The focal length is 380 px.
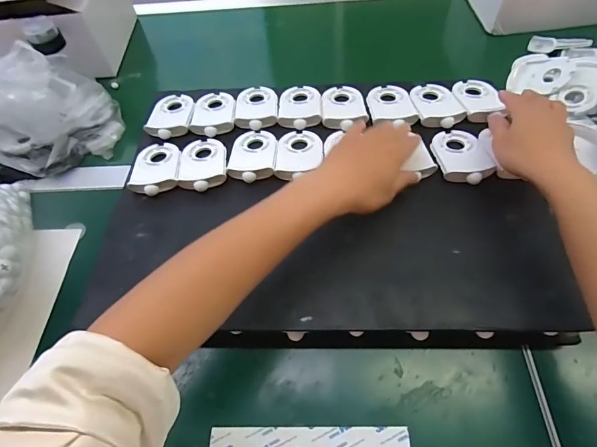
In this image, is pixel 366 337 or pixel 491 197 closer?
pixel 366 337

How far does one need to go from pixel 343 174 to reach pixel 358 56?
0.94 m

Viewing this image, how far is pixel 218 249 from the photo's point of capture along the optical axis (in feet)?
0.93

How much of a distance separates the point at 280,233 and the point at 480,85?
40.8cm

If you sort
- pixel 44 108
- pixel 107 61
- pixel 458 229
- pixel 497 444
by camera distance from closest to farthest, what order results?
pixel 497 444 → pixel 458 229 → pixel 44 108 → pixel 107 61

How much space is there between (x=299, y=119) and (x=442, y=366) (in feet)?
1.10

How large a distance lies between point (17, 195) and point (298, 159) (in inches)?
14.58

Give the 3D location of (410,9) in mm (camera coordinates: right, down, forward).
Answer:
(298, -570, 1018)

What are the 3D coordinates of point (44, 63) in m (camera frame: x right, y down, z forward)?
(-0.328, -0.207, 0.495)

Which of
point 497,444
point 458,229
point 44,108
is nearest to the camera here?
point 497,444

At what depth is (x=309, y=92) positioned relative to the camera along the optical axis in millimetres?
549

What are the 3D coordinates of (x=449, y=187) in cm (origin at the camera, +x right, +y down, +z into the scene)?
(17.3, -4.2, 43.8)

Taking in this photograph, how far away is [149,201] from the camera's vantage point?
1.527 ft

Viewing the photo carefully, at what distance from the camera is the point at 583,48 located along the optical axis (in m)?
0.58

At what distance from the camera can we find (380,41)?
1089 mm

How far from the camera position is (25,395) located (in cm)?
20.9

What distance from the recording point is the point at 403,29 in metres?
1.05

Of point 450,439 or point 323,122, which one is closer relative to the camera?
point 450,439

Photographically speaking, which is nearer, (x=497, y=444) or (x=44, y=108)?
(x=497, y=444)

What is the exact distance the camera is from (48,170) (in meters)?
0.53

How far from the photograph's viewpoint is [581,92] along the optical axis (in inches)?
20.18

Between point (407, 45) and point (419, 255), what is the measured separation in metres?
0.85

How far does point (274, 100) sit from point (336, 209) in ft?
0.94
